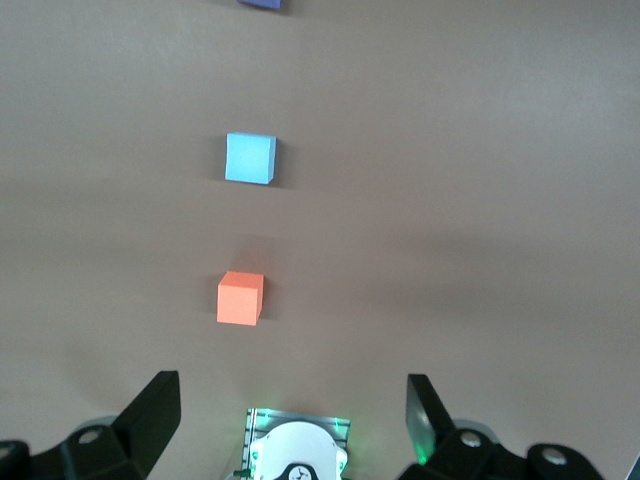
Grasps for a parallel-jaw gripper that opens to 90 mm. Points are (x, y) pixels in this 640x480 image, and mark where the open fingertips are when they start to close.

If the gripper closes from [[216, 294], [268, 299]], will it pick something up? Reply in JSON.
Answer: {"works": true}

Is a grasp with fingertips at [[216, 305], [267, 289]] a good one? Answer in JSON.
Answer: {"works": true}

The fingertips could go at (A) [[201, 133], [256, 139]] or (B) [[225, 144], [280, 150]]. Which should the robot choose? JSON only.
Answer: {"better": "B", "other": "finger_hits_object"}

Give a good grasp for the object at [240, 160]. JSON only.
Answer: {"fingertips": [[224, 153], [279, 159]]}

